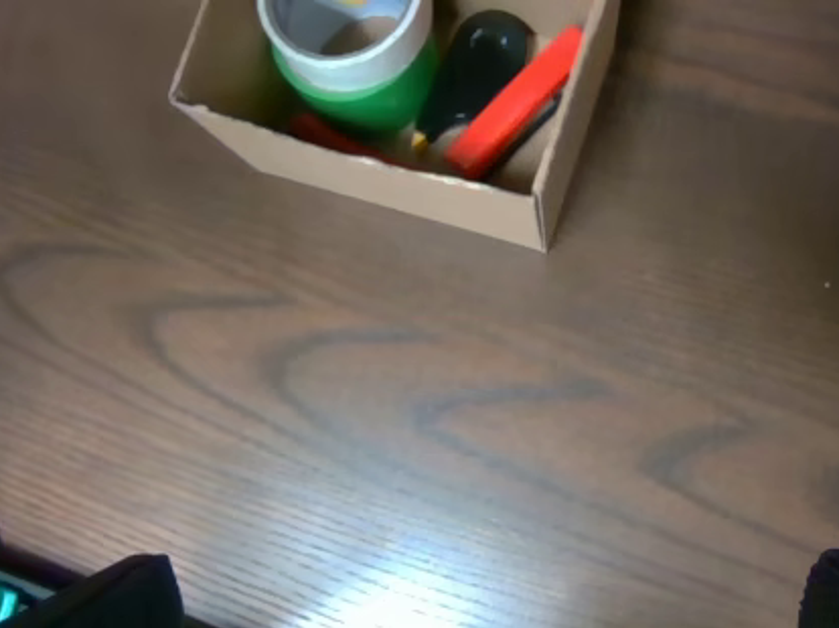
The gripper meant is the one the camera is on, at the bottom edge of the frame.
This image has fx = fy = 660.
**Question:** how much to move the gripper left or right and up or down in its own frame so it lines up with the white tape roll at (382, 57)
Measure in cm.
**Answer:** 5.3 centimeters left / 7.4 centimeters up

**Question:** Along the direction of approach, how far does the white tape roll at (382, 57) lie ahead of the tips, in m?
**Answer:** approx. 0.280 meters

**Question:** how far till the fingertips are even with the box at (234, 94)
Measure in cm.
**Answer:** approx. 31.7 centimeters

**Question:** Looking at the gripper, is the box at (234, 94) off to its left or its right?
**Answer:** left

